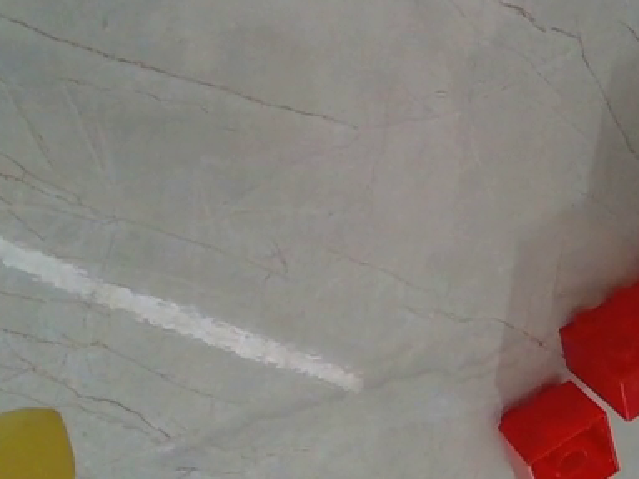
Is the red lego located at (631, 346) more or less of a hazard to an arm working on the left side of the view than to one on the right?
Answer:
less
If the white scuff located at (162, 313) is handed over to where the red lego located at (631, 346) sits, which way does it travel in the image, right or left?
Answer:
right
If the white scuff is the target, which direction of camera turn would correct the aim, left or right?
Answer:
left
